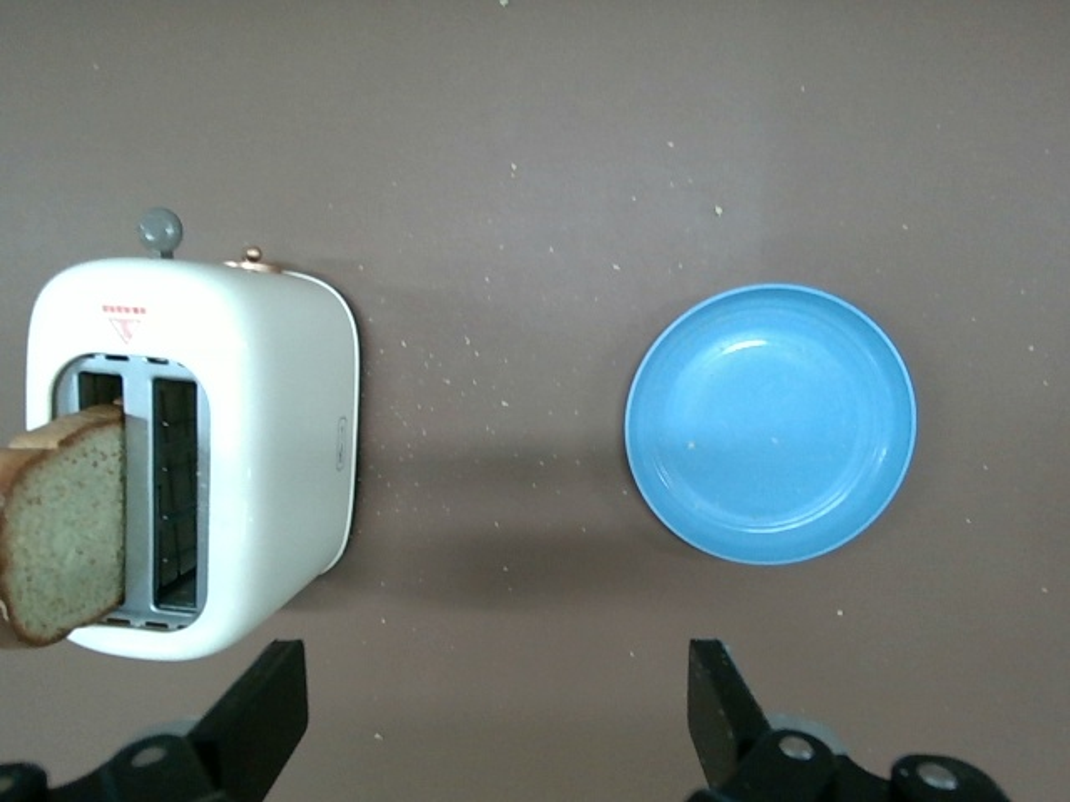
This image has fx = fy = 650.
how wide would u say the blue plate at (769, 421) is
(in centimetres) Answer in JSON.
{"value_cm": 20.0}

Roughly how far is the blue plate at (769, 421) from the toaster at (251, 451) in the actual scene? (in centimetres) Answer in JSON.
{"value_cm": 34.2}

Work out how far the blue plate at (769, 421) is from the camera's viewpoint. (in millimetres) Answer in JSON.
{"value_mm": 466}

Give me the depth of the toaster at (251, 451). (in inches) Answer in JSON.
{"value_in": 13.5}

